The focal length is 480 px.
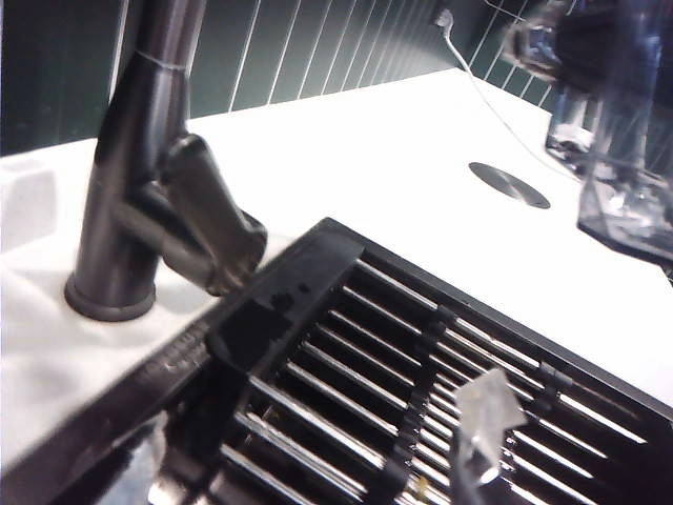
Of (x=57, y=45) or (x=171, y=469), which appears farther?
(x=171, y=469)

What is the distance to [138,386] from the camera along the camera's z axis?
0.237 meters

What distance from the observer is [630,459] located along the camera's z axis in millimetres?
417

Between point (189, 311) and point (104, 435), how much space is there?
99mm

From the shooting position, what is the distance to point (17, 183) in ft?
0.854

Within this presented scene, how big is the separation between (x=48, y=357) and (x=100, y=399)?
3.7cm

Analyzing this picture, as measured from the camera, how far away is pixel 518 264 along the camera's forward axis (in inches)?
23.46

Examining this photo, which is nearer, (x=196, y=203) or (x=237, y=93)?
(x=196, y=203)

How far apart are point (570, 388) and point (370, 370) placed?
0.178 m

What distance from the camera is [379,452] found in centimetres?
36.0

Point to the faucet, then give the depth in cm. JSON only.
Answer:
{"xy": [142, 158], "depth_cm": 22.4}

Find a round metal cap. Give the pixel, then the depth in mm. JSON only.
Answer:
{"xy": [508, 182], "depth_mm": 925}

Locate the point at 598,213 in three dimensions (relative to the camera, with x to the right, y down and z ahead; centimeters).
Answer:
(8.4, -1.3, 15.9)

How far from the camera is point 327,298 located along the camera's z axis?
39.9cm

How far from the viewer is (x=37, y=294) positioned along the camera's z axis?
0.863ft

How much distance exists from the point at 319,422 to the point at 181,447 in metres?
0.090

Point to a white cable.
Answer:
(464, 65)

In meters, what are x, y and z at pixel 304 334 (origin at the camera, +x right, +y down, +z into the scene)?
(-0.034, 0.066, 0.392)

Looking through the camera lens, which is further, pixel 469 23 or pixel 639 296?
pixel 469 23

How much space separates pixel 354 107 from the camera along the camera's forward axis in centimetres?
77.8
